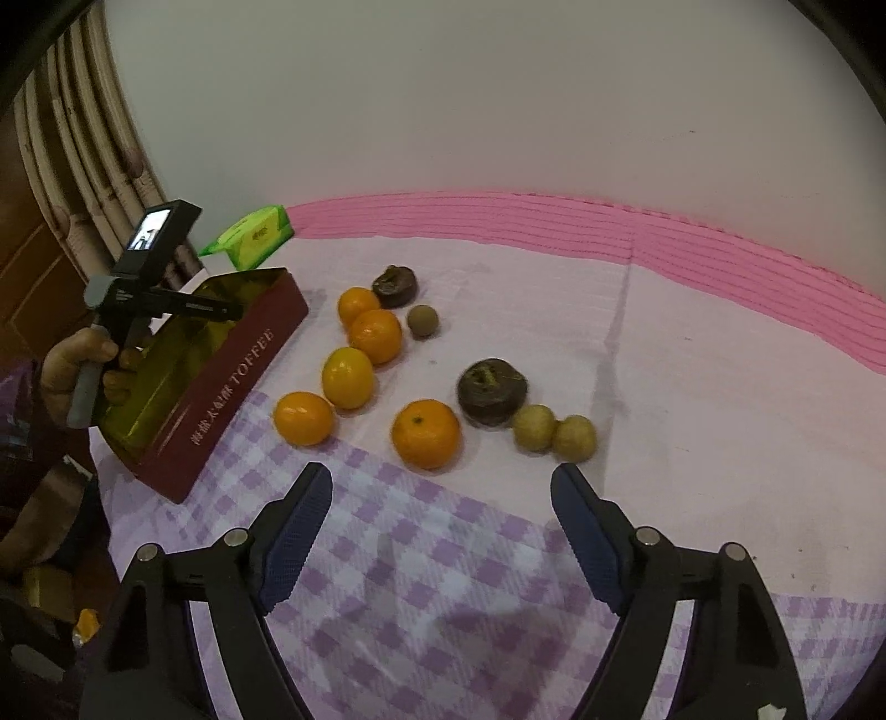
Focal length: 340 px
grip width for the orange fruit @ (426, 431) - 39 millimeters.
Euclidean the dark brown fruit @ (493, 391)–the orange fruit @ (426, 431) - 46 millimeters.
